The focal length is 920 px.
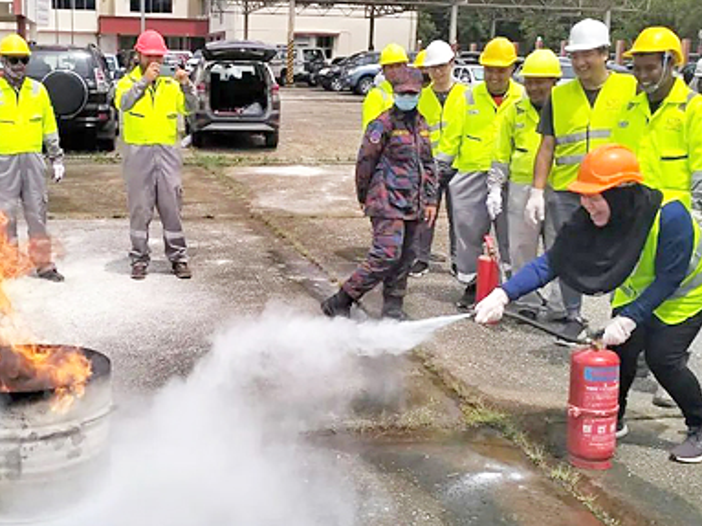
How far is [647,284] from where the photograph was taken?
4.43m

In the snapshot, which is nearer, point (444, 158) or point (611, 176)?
point (611, 176)

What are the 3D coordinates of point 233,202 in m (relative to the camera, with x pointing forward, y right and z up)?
(11.65, -1.49, 0.77)

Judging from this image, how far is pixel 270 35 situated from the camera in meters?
51.2

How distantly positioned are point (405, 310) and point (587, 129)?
2.03m

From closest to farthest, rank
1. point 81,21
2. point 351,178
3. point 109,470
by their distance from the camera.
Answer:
1. point 109,470
2. point 351,178
3. point 81,21

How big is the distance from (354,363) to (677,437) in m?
1.89

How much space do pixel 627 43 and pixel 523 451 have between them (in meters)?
53.8

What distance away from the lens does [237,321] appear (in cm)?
646

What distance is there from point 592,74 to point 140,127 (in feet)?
11.4

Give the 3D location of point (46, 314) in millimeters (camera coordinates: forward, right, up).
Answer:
(6496, -2190, -372)

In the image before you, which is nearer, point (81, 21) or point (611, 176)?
point (611, 176)

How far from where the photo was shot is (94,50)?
1658 centimetres

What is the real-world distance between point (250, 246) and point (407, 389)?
3.93 metres

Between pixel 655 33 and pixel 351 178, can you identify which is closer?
pixel 655 33

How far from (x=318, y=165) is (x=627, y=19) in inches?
1873

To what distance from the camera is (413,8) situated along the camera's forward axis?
45199mm

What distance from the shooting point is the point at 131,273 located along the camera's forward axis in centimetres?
769

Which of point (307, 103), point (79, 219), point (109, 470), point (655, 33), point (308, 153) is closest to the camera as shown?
point (109, 470)

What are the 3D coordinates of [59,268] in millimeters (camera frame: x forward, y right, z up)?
(7848, -2534, -50)

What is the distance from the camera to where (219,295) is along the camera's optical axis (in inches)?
282

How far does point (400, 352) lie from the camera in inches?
241

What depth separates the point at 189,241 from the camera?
921cm
